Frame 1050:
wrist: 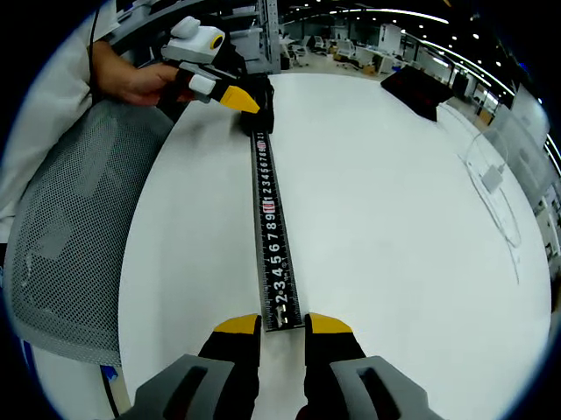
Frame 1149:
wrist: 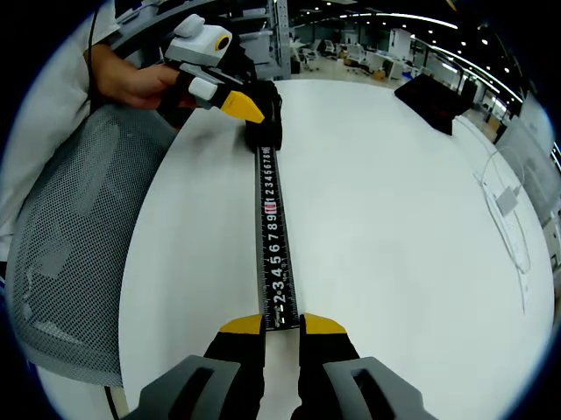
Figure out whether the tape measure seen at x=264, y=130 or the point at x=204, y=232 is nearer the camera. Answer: the point at x=204, y=232
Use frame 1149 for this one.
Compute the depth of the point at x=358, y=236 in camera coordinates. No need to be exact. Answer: about 6 in
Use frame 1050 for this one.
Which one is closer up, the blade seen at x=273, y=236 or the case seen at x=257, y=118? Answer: the blade
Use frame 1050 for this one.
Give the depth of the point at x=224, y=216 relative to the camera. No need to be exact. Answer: about 7 in
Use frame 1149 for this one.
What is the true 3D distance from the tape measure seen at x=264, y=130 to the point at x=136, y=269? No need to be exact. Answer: about 8 in
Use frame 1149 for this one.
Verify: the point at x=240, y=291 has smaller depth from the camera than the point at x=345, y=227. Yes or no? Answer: yes
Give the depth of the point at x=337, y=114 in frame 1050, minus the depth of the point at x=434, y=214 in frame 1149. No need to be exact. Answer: 4 in
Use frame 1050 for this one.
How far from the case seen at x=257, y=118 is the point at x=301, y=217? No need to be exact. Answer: about 6 in
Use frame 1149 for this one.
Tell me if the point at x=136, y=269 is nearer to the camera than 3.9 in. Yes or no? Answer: no
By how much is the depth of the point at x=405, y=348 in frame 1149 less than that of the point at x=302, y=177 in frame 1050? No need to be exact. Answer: 4 in
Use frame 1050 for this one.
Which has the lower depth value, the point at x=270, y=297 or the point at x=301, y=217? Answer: the point at x=270, y=297
